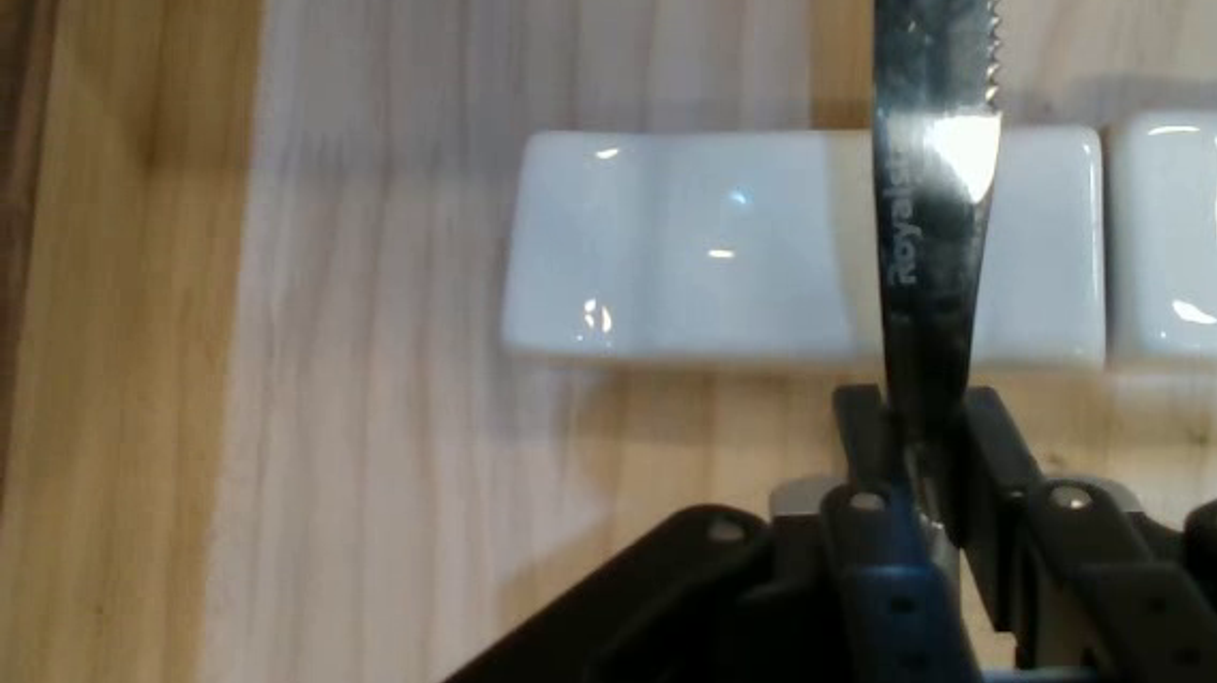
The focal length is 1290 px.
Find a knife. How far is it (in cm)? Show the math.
Position in the image: (935, 120)
Opposite edges: (875, 86), (995, 86)
Size in pixels = 995 − 875 = 120 px
Actual size ≈ 1.5 cm
Depth = focal length × actual size / size in pixels = 1290 × 1.5 / 120 = 16.1 cm
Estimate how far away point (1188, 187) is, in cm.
22.5
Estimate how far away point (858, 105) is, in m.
0.259
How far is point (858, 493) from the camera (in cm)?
14.3
